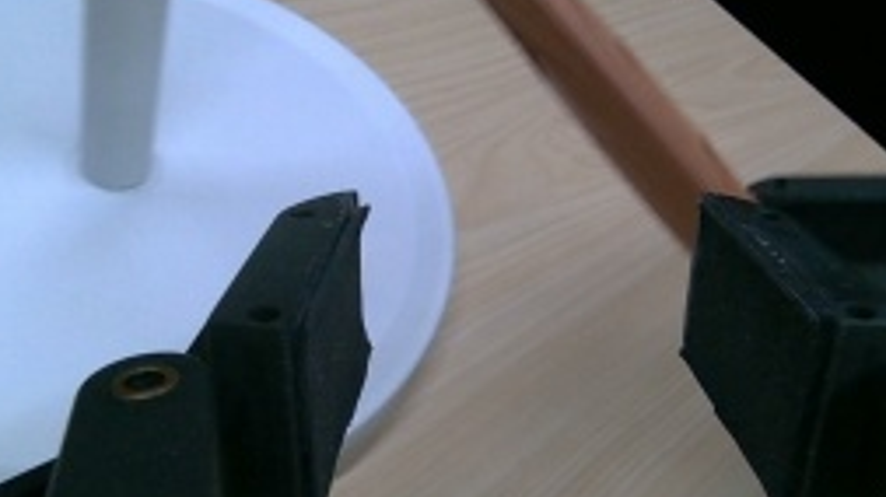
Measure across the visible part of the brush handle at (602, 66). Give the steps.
Real span ≈ 1.4 cm
Edge pixels: (565, 98), (624, 49)
Span in the image = √((624 - 565)² + (98 - 49)²) = 77 px
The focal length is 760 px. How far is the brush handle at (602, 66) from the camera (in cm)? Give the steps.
Distance = focal length · real span / span in the image = 760 · 1.4 / 77 = 13.8 cm
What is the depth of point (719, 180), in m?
0.154
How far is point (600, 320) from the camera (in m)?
0.272
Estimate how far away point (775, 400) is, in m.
0.085
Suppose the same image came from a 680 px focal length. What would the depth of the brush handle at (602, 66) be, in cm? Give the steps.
Distance = focal length · real span / span in the image = 680 · 1.4 / 77 = 12.4 cm
